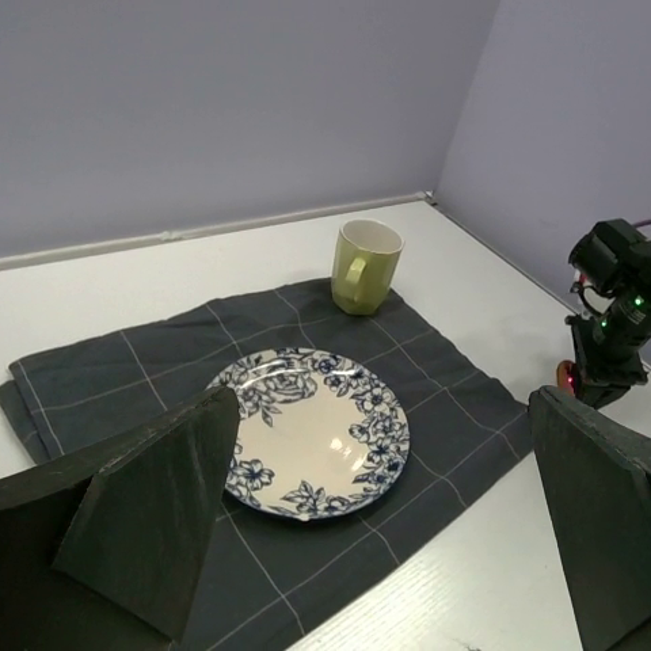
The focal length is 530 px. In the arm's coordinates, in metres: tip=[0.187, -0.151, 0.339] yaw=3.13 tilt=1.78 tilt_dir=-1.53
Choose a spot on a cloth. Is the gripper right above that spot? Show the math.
Cloth: at (278, 575)
Going straight down, the gripper lands: below the picture
Error right in the picture ≈ -0.014 m
Error up in the picture ≈ 0.105 m
Picture right, in the arm's axes = (cos(yaw), sin(yaw)) = (cos(3.13), sin(3.13)) = (-1.000, 0.012)
Picture up, in the arm's axes = (-sin(yaw), cos(yaw)) = (-0.012, -1.000)
Move = error right · picture right + error up · picture up = -0.014 · (-1.000, 0.012) + 0.105 · (-0.012, -1.000) = (0.013, -0.105) m
Target = tip + move = (0.187, -0.151) + (0.013, -0.105) = (0.200, -0.256) m
Length of the move = √(0.013² + (-0.105)²) = 0.106 m
Lined up (within 0.02 m)? 0.106 ≥ 0.02, so no
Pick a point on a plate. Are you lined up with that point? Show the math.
Plate: at (323, 434)
Going straight down, the gripper lands: below the picture
Error right in the picture ≈ 0.004 m
Error up in the picture ≈ 0.254 m
Picture right, in the arm's axes = (cos(yaw), sin(yaw)) = (cos(3.13), sin(3.13)) = (-1.000, 0.012)
Picture up, in the arm's axes = (-sin(yaw), cos(yaw)) = (-0.012, -1.000)
Move = error right · picture right + error up · picture up = 0.004 · (-1.000, 0.012) + 0.254 · (-0.012, -1.000) = (-0.007, -0.254) m
Target = tip + move = (0.187, -0.151) + (-0.007, -0.254) = (0.180, -0.405) m
Length of the move = √((-0.007)² + (-0.254)²) = 0.254 m
Lined up (within 0.02 m)? 0.254 ≥ 0.02, so no
